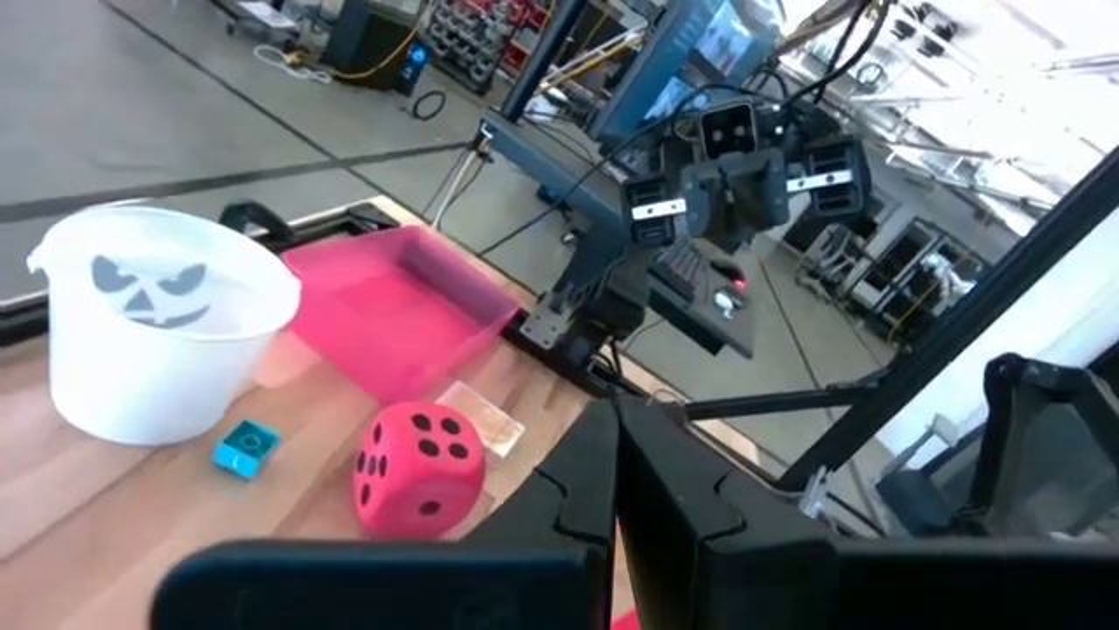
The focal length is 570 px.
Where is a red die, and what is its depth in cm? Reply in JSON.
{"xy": [422, 457], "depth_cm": 41.6}
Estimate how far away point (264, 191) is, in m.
2.531
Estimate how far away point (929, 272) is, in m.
4.680
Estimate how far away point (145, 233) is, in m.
0.416
